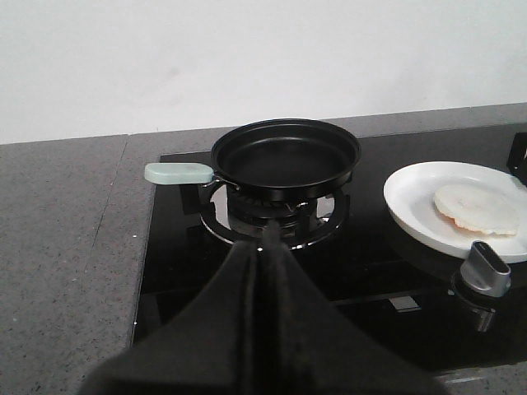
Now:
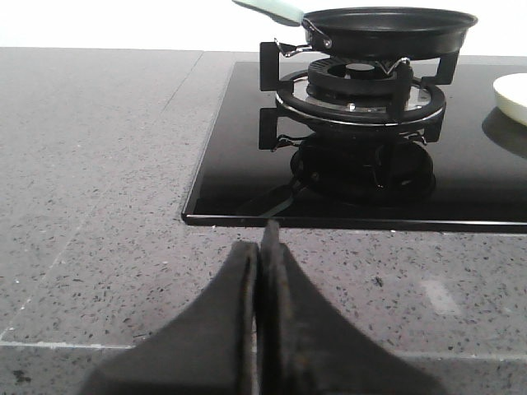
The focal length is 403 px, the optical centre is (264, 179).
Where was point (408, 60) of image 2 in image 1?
[307, 203]
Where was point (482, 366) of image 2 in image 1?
out of view
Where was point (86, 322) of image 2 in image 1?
out of view
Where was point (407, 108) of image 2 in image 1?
[313, 225]
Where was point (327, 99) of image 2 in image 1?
[245, 219]
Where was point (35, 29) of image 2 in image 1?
out of view
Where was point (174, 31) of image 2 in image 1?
[96, 120]
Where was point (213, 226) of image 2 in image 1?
out of view
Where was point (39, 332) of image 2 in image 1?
out of view
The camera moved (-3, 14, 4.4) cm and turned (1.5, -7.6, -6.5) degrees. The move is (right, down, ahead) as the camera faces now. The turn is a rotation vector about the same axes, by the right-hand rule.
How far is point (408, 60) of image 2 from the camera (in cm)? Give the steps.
Match in image 1: (307, 203)
Lens distortion: small
With the camera's turn undone = (307, 203) rotated by (-1.5, 7.6, 6.5) degrees = (358, 222)
Parallax in y = 222 - 60 = 162 px
Pixels from centre = 222 - 179 = 43 px
Depth = (focal length * move down - pixels from centre * move ahead) / parallax = (403 * 14 - 43 * 4.4) / 162 = (5642 - 189.2) / 162 = 5452.8 / 162 = 33.7 cm
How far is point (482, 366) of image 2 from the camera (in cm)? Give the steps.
Match in image 1: out of view, so can't triangulate
Depth ~ 16.3 cm
